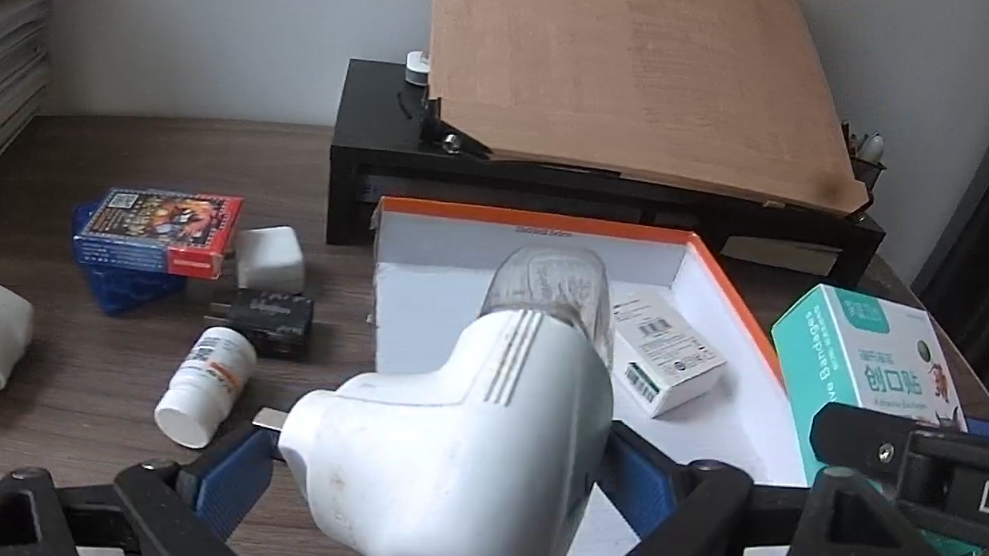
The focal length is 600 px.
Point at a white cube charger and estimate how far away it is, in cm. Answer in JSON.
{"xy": [269, 258], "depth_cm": 34.3}
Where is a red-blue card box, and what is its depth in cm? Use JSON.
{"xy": [157, 229], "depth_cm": 30.7}
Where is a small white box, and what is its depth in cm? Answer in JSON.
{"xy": [663, 351], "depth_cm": 32.7}
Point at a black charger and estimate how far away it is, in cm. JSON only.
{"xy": [269, 314], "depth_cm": 31.4}
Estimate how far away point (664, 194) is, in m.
0.389
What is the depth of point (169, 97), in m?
0.538
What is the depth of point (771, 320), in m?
0.421
